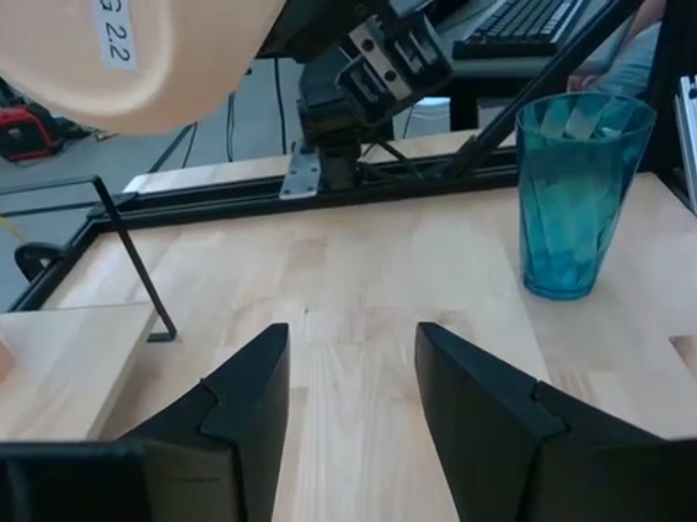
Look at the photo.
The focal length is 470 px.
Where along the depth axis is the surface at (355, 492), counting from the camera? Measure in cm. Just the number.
31.2
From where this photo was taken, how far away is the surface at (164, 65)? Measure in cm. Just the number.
10.6
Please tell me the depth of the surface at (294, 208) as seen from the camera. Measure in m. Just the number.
0.614
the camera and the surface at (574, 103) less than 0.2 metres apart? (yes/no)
No
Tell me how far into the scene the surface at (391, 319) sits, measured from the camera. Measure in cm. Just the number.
43.5
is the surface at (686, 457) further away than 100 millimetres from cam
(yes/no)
No
